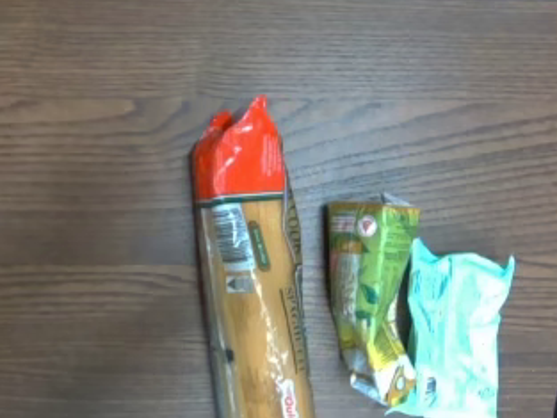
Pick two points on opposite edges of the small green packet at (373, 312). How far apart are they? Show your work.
True span: about 13.1 cm
Edge pixels: (373, 201), (373, 399)
Apparent span = 399 - 201 = 198 px
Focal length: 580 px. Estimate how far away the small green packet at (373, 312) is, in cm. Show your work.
Distance = focal length * true span / apparent span = 580 * 13.1 / 198 = 38.4 cm
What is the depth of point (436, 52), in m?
0.45
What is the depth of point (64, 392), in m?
0.41
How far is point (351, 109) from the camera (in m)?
0.44
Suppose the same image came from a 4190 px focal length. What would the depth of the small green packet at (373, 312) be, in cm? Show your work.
Distance = focal length * true span / apparent span = 4190 * 13.1 / 198 = 277.2 cm
